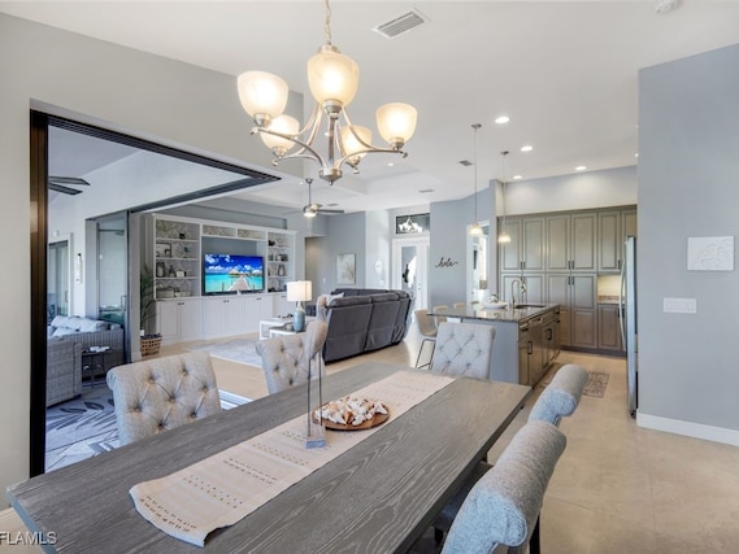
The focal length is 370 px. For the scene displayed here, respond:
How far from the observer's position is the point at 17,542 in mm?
1972

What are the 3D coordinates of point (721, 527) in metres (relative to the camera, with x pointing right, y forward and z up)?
(1.85, 1.89, -1.32)

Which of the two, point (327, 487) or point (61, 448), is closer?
point (327, 487)

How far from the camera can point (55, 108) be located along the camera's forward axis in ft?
7.33

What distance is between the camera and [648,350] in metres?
3.16

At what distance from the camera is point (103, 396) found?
439 centimetres

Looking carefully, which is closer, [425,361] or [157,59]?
[157,59]

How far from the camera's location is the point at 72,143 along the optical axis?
15.7 ft

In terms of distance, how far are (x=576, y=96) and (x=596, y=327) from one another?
12.5 ft

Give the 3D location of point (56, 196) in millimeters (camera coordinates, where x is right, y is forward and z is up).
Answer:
(-5826, 7185, 1504)

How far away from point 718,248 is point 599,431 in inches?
68.7

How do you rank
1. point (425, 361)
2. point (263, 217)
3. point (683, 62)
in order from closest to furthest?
point (683, 62) < point (425, 361) < point (263, 217)

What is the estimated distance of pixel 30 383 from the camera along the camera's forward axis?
2162 millimetres

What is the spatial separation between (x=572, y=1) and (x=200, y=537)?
314 centimetres

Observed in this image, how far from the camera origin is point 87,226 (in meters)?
6.42

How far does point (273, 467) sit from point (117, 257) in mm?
6108

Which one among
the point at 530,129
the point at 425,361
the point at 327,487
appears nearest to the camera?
the point at 327,487

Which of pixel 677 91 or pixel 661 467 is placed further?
pixel 677 91

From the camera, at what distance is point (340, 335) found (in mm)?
5441

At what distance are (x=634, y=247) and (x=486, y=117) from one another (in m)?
1.99

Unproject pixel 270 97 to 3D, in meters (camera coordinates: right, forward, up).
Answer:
(-0.45, 1.72, 0.82)

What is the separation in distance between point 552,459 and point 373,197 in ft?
26.5

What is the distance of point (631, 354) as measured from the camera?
3.50 m
